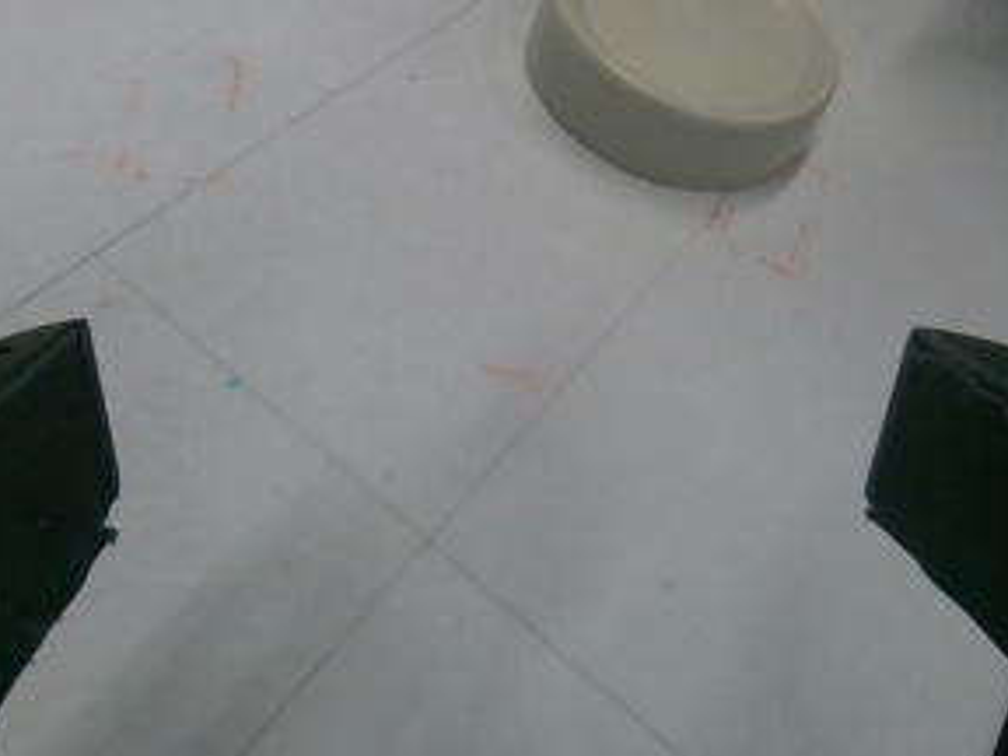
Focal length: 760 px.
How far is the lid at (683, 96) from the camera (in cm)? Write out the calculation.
Physical size ≈ 7.6 cm
Endpoints: (537, 96), (831, 96)
Size in pixels = 831 - 537 = 294 px
Depth = focal length * physical size / size in pixels = 760 * 7.6 / 294 = 19.6 cm
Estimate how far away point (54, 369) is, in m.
0.074
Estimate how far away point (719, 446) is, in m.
0.167
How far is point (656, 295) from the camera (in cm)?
18.1
